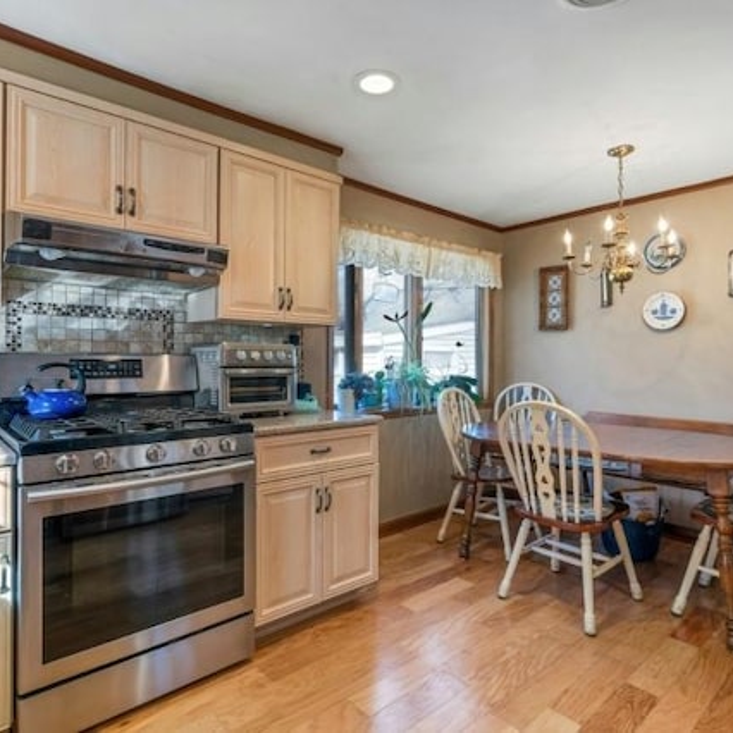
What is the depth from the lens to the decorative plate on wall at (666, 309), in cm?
356.6
